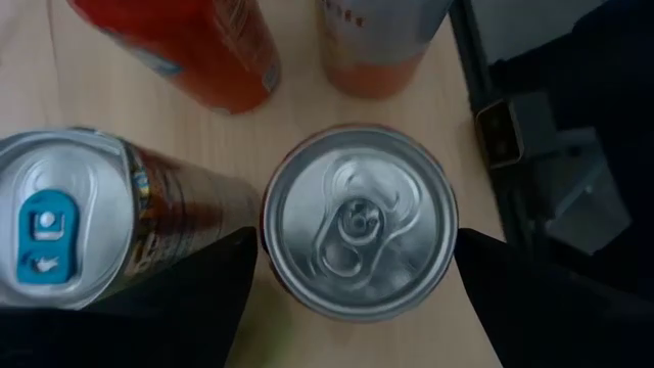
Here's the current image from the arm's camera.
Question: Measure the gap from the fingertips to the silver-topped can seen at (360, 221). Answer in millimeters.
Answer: Approximately 16 millimeters

